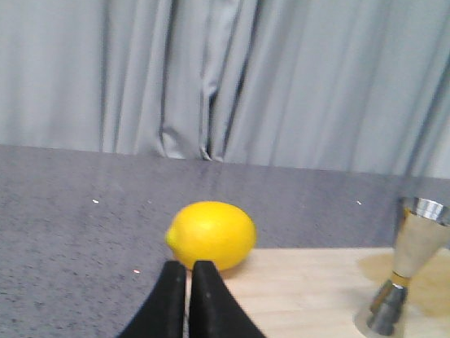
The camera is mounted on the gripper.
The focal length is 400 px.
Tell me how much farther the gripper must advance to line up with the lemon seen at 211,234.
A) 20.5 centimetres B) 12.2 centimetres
A) 20.5 centimetres
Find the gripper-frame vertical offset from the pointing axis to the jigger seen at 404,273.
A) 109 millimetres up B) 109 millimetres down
B) 109 millimetres down
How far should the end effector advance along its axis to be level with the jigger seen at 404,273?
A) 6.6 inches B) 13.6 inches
A) 6.6 inches
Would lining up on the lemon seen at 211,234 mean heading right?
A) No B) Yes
B) Yes
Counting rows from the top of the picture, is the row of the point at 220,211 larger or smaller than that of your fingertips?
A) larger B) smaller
B) smaller
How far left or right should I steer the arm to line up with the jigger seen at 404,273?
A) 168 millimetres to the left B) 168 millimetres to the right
B) 168 millimetres to the right
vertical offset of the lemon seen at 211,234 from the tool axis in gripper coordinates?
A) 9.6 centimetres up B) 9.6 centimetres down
B) 9.6 centimetres down
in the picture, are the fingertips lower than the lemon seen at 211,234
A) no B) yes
B) yes
